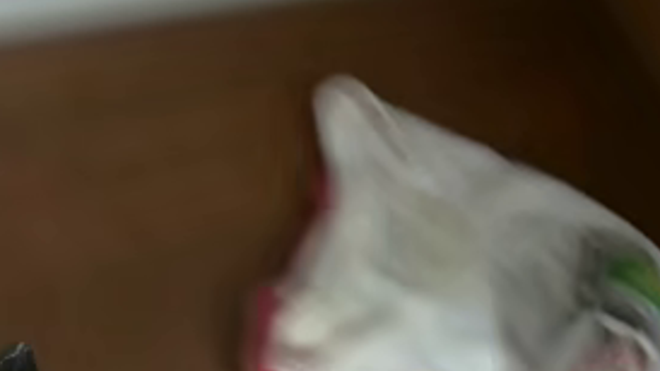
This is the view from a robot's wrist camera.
Tell me if point [131, 102] is beyond 70 cm from the camera.
no
I'm checking: the white T-shirt @ [482, 271] further than 20 cm from the camera?
yes
Between point [258, 119] and the white T-shirt @ [482, 271], how far is it, in cm?
roughly 15.8 cm
